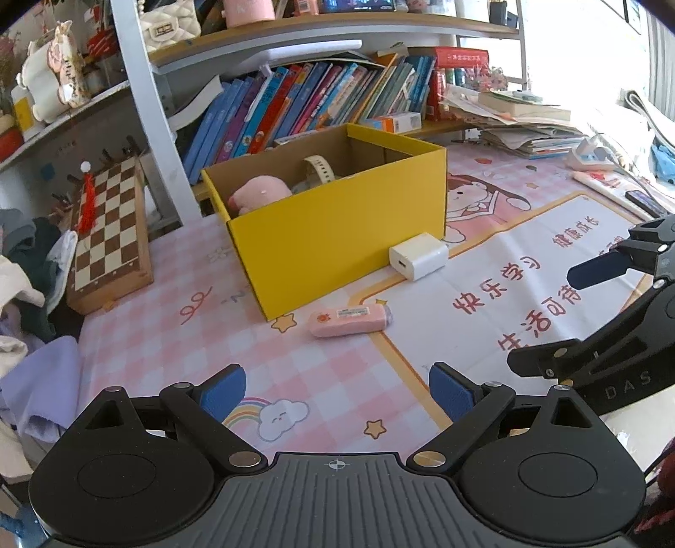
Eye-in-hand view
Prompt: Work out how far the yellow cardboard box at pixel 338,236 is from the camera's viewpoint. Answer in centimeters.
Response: About 29.5 cm from the camera.

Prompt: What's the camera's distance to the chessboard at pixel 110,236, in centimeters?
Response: The chessboard at pixel 110,236 sits about 38.4 cm away.

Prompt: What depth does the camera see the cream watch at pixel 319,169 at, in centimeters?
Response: It's about 40.8 cm away.

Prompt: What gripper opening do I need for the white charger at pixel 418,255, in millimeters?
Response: 62 mm wide.

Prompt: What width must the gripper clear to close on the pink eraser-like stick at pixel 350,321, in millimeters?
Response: Around 25 mm, I'd say.

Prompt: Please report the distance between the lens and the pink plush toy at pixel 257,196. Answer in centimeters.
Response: Maybe 38.3 cm.

